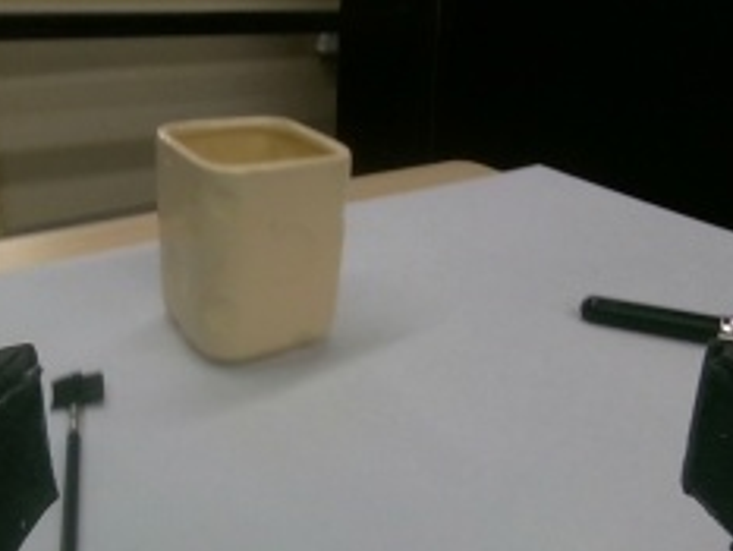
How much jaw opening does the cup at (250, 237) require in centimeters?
about 9.4 centimetres
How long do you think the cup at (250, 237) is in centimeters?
about 13.4 centimetres
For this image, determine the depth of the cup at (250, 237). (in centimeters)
about 32.2 centimetres
